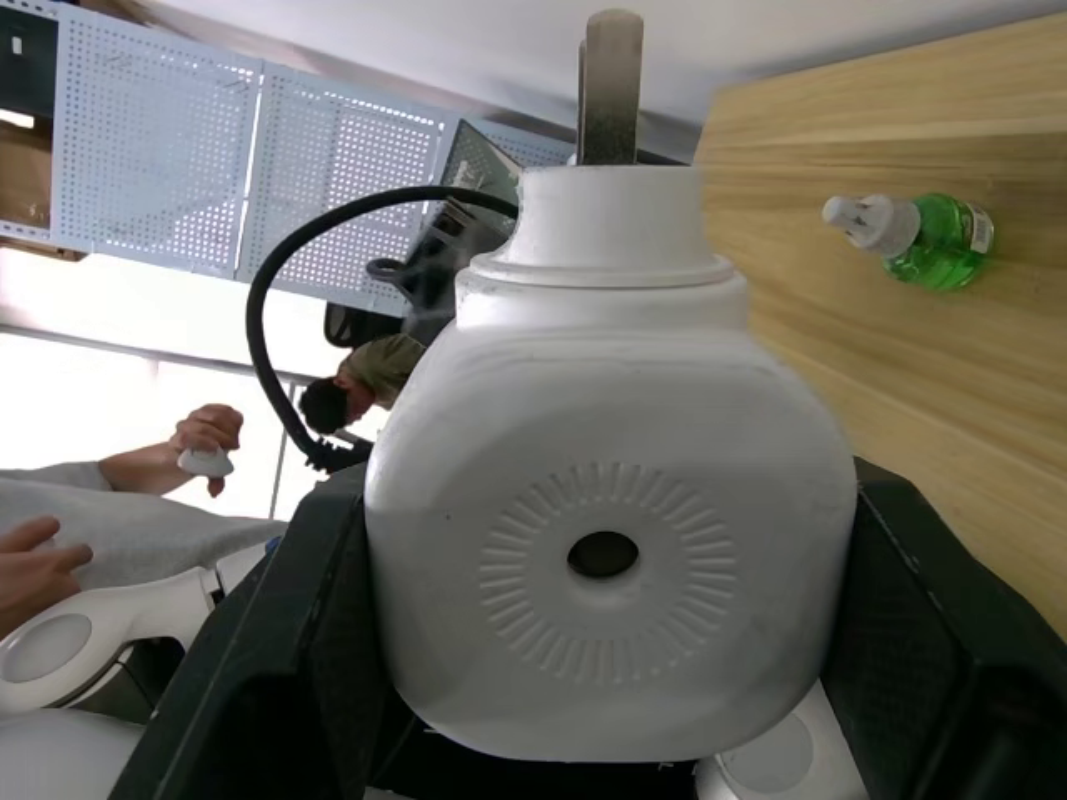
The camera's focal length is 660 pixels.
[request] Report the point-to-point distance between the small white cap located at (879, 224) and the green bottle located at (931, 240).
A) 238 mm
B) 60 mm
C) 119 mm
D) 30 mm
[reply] D
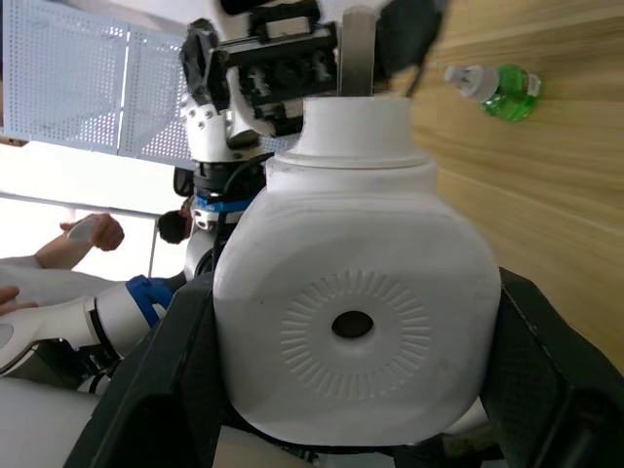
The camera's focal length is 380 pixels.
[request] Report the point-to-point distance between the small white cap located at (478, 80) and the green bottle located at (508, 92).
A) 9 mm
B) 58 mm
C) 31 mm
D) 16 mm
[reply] C
